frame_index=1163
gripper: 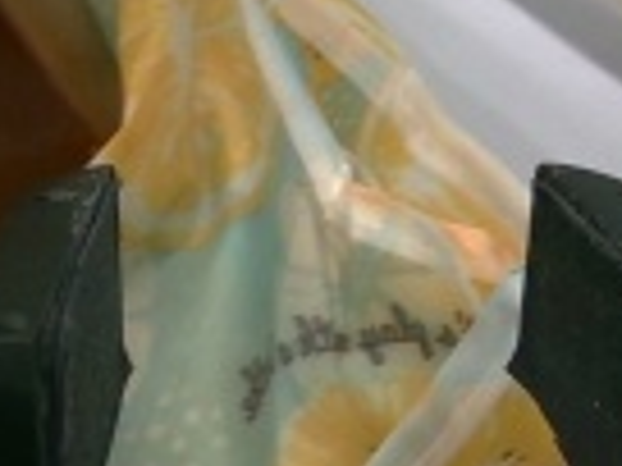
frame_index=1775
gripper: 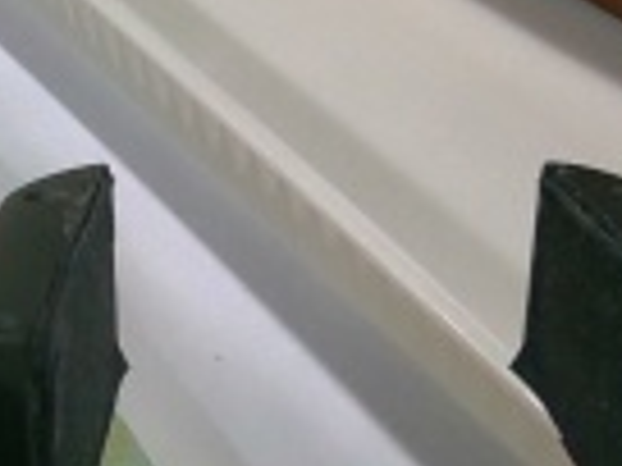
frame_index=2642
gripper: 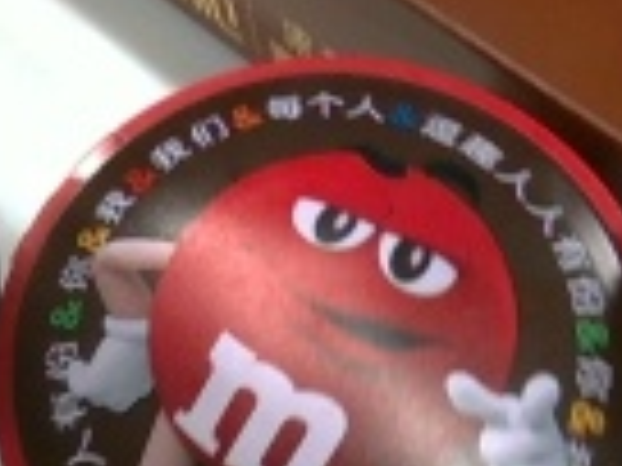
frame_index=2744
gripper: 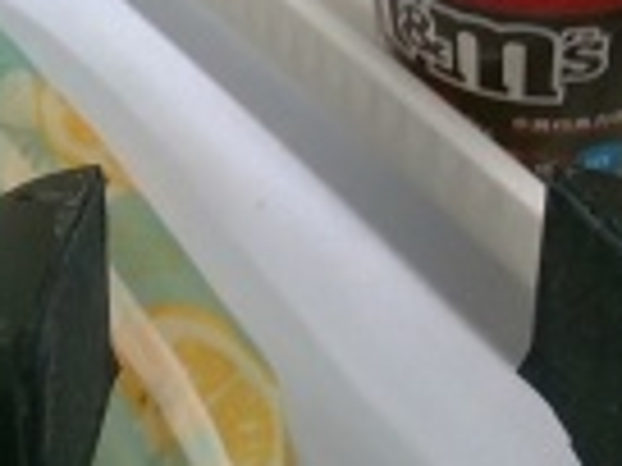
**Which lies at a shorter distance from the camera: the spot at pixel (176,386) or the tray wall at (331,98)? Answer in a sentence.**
Of the spot at pixel (176,386) and the tray wall at (331,98), the one in front from the camera's view is the spot at pixel (176,386).

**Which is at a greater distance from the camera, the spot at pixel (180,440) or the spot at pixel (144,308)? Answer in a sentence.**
Given the spot at pixel (180,440) and the spot at pixel (144,308), the farther one from the lens is the spot at pixel (144,308).

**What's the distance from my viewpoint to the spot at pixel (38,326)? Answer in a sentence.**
The distance from the camera to the spot at pixel (38,326) is 2.9in.

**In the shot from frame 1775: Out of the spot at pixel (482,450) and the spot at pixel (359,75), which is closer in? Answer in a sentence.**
Weighing the spot at pixel (482,450) against the spot at pixel (359,75) for camera distance, the nearer is the spot at pixel (482,450).

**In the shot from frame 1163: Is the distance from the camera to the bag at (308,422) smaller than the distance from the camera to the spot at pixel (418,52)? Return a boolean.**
true

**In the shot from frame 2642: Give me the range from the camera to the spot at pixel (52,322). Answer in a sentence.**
The z-distance from the camera to the spot at pixel (52,322) is 3.5in.

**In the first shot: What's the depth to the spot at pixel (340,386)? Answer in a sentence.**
From where the picture was taken, the spot at pixel (340,386) is about 5.5in away.

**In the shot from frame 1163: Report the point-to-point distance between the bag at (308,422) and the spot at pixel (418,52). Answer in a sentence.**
The spot at pixel (418,52) lies at a distance from the bag at (308,422) of about 4.3in.

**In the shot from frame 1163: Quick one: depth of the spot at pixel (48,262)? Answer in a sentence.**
The distance between the lens and the spot at pixel (48,262) is 3.2in.

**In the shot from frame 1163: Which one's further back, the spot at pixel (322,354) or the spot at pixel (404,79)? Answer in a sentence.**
For the spot at pixel (322,354) versus the spot at pixel (404,79), the deeper object is the spot at pixel (404,79).

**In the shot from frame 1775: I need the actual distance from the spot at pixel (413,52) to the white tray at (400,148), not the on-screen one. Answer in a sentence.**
The distance of the spot at pixel (413,52) from the white tray at (400,148) is about 1.0in.

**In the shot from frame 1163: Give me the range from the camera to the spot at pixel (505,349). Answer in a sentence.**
Along the camera's viewing axis, the spot at pixel (505,349) is 4.8in out.

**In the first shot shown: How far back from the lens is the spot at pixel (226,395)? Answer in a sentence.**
The spot at pixel (226,395) lies at roughly 5.0in from the camera.

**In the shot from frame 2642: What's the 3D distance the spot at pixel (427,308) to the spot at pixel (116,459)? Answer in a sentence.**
Between the spot at pixel (427,308) and the spot at pixel (116,459), the distance is 1.2in.

